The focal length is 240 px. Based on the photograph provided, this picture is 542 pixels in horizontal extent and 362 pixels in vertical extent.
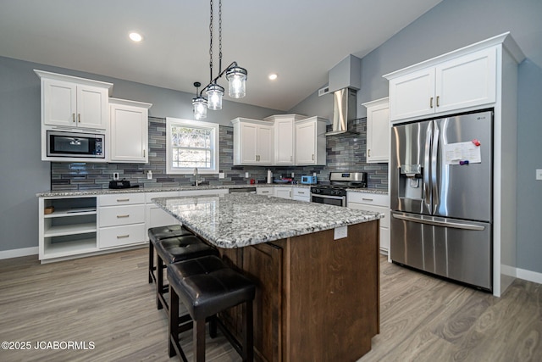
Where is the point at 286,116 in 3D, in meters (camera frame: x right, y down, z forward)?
(0.34, -1.38, 5.13)

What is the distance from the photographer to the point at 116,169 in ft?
12.8

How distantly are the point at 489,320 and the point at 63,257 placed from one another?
4642 millimetres

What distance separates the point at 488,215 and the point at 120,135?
4709mm

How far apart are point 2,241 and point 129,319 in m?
2.74

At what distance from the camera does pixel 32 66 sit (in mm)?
3281

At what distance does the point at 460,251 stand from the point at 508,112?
149 cm

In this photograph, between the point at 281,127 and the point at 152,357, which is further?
the point at 281,127

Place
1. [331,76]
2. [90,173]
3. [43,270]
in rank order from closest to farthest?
1. [43,270]
2. [90,173]
3. [331,76]

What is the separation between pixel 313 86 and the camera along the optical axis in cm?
500

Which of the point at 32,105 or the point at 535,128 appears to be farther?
the point at 32,105

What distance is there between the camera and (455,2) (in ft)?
10.3

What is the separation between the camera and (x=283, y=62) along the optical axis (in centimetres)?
412

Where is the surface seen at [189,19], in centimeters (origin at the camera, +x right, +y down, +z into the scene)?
(-102, -200, 297)

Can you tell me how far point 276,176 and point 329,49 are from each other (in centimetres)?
288

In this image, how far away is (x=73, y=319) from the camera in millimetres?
1938

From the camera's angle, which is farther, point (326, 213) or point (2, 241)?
point (2, 241)

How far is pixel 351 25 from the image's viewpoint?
346 centimetres

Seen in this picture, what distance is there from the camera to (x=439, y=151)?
8.41 feet

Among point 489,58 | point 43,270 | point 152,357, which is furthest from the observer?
point 43,270

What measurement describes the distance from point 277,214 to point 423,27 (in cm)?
378

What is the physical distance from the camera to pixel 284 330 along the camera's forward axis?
1.18 metres

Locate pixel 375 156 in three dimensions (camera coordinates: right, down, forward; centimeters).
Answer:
(165, -39, 378)
